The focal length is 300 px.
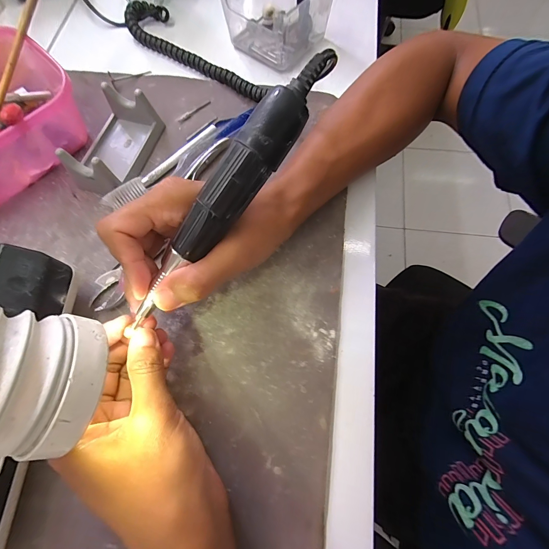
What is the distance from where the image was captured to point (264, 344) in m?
0.23

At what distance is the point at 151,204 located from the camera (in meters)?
0.17

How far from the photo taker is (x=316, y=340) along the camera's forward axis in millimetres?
234

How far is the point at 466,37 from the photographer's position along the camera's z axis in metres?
0.27

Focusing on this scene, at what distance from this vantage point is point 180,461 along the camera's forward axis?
147mm

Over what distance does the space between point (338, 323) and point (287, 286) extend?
5.1 cm

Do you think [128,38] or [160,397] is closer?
[160,397]

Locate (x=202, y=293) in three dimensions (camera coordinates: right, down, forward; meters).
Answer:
(-0.041, 0.011, 0.168)

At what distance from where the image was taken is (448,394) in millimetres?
342

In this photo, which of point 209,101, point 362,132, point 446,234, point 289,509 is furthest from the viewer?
point 446,234

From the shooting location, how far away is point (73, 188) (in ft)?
0.95

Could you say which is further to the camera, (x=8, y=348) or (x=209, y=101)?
(x=209, y=101)

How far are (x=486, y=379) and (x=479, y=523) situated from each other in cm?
13.6

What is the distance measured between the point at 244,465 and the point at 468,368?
0.27 m

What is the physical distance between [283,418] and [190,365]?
0.08 metres

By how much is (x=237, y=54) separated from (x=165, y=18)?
11.0 centimetres

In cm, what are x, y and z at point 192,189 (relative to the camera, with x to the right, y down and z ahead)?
(-4.9, -5.1, 17.9)

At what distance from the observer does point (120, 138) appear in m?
0.30

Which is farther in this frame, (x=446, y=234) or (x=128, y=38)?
(x=446, y=234)

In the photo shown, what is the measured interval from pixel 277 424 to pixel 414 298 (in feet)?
1.17

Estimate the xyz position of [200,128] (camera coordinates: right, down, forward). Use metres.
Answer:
(-0.078, -0.152, 0.315)

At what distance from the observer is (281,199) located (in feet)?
0.71

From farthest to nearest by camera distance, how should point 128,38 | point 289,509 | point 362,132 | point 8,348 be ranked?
point 128,38
point 362,132
point 289,509
point 8,348
